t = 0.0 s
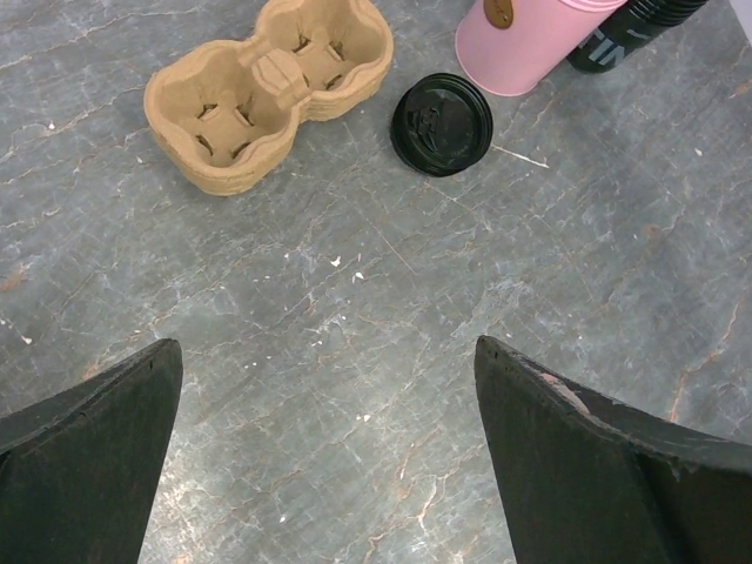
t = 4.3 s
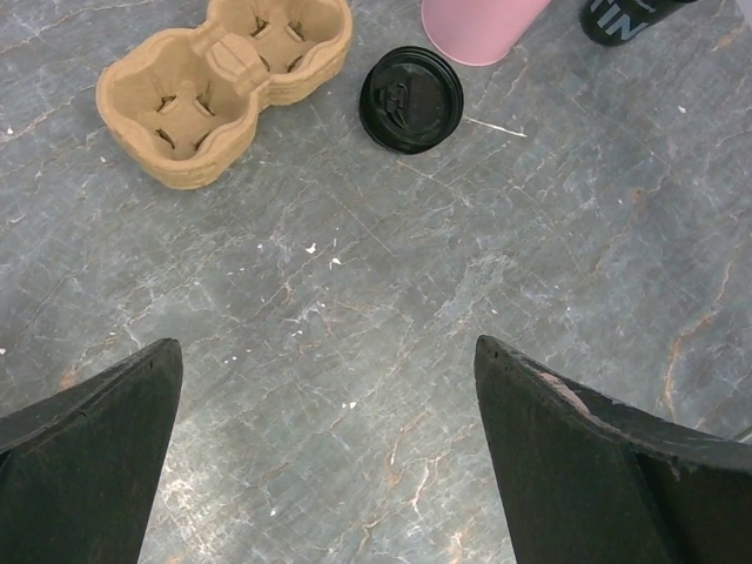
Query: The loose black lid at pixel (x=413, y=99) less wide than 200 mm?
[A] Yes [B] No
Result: [A] Yes
